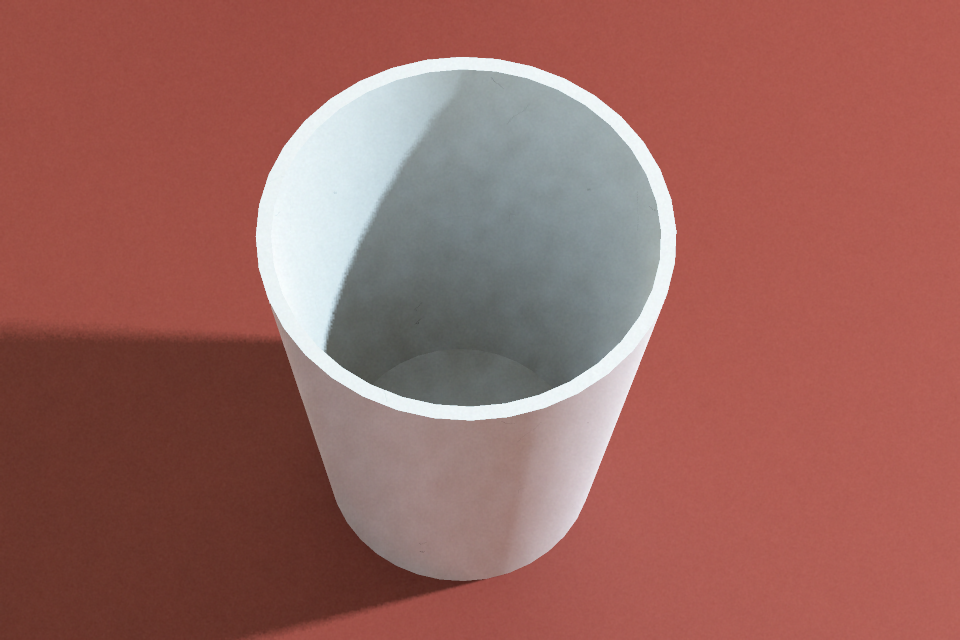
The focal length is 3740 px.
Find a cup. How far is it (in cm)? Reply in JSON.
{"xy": [464, 300], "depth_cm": 81.1}
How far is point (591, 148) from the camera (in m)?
0.753
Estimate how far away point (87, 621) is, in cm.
79.7
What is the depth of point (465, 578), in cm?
80.2
